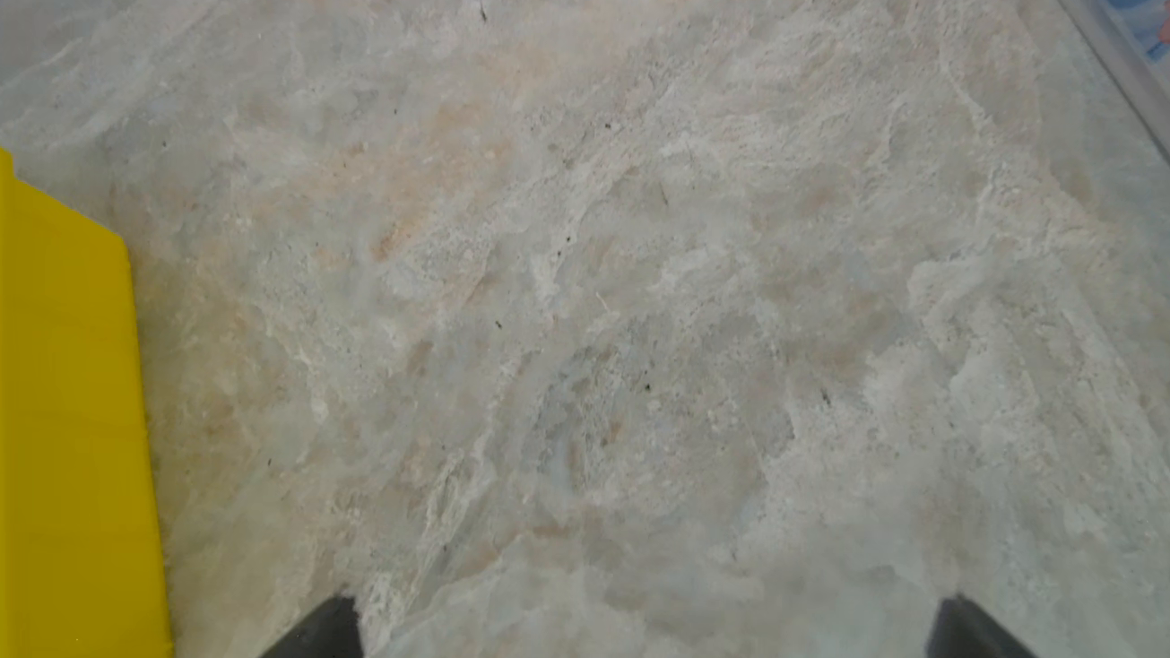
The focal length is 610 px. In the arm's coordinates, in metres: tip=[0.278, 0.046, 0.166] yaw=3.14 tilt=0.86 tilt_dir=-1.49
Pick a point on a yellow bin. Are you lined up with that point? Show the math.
Yellow bin: pixel (2, 636)
Where the gripper would land if lowered straight down: (690, 582)
Gap right in the picture ~ -0.214 m
Gap up in the picture ~ -0.011 m
Picture right, in the arm's axes = (cos(yaw), sin(yaw)) = (cos(3.14), sin(3.14)) = (-1.000, 0.002)
Picture up, in the arm's axes = (-sin(yaw), cos(yaw)) = (-0.002, -1.000)
Move = gap right * picture right + gap up * picture up = -0.214 * (-1.000, 0.002) + (-0.011) * (-0.002, -1.000) = (0.214, 0.011) m
New position = tip + move = (0.278, 0.046) + (0.214, 0.011) = (0.492, 0.057) m
Distance to move = sqrt(0.214**2 + 0.011**2) = 0.214 m
Lined up (within 0.02 m)? 0.214 >= 0.02, so no
